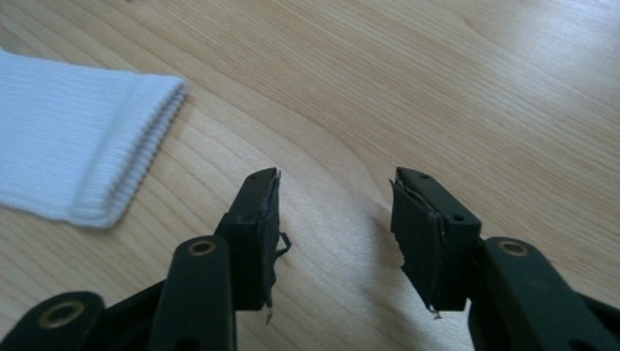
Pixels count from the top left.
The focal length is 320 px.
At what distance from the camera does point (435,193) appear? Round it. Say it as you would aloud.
eight centimetres
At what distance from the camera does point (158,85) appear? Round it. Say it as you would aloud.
fourteen centimetres
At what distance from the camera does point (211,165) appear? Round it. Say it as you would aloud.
thirteen centimetres
